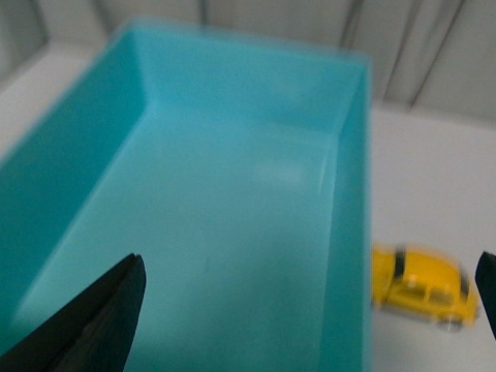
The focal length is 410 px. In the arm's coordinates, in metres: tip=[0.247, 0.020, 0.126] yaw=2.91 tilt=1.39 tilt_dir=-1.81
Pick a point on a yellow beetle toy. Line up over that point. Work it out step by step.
Yellow beetle toy: at (425, 286)
Where the gripper would land: below the image
Error right in the image ~ 0.122 m
Error up in the image ~ 0.109 m
Image right, in the arm's axes = (cos(yaw), sin(yaw)) = (cos(2.91), sin(2.91)) = (-0.973, 0.230)
Image up, in the arm's axes = (-sin(yaw), cos(yaw)) = (-0.230, -0.973)
Move = error right * image right + error up * image up = 0.122 * (-0.973, 0.230) + 0.109 * (-0.230, -0.973) = (-0.144, -0.078) m
Target = tip + move = (0.247, 0.020) + (-0.144, -0.078) = (0.103, -0.058) m
Length of the move = sqrt((-0.144)**2 + (-0.078)**2) = 0.164 m
Lined up to begin with (within 0.02 m)? 0.164 >= 0.02, so no
